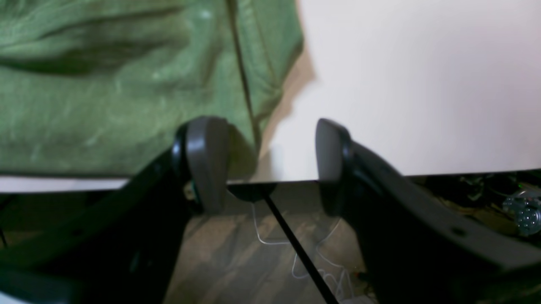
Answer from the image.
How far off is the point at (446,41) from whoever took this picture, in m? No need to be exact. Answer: 0.15
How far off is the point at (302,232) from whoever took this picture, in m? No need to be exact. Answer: 1.00
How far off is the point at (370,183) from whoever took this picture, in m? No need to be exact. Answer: 0.07
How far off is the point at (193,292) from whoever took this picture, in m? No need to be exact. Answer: 0.93
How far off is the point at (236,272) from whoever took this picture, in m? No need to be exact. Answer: 0.97
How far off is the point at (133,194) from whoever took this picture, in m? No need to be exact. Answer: 0.07
